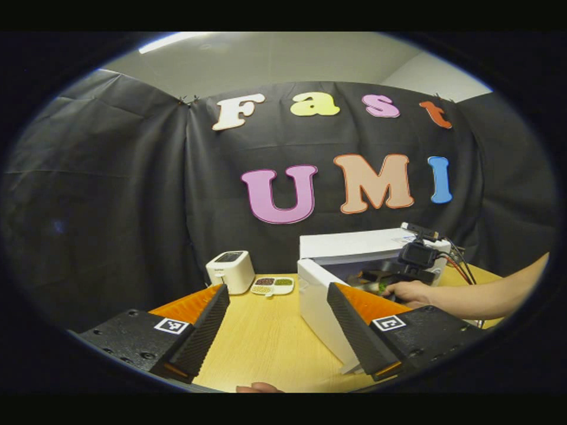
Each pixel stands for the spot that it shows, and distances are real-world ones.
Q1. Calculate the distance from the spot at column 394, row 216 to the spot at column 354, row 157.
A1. Close to 13 inches.

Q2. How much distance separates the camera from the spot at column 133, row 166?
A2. Looks like 20 inches.

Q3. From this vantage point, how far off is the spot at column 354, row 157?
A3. The spot at column 354, row 157 sits about 28 inches away.

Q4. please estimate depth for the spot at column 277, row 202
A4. The camera is 30 inches from the spot at column 277, row 202.

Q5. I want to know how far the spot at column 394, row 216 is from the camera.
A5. Roughly 29 inches.

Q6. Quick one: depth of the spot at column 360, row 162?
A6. 28 inches from the camera.

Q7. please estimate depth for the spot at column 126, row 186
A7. That's 19 inches.

